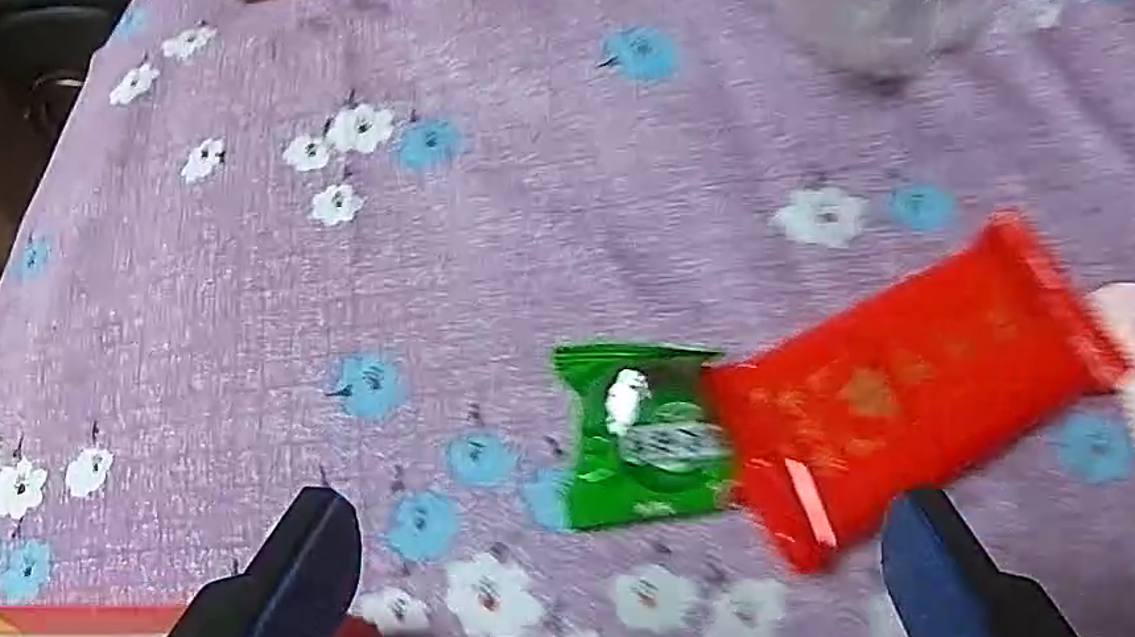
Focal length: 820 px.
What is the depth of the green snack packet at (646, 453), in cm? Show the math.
True size ≈ 4.5 cm
Opposite edges: (636, 343), (652, 518)
Size in the image = √((652 - 636)² + (518 - 343)²) = 176 px
Depth = focal length × true size / size in the image = 820 × 4.5 / 176 = 21.0 cm
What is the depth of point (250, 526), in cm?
21.7
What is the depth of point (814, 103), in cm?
26.5
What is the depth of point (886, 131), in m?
0.255
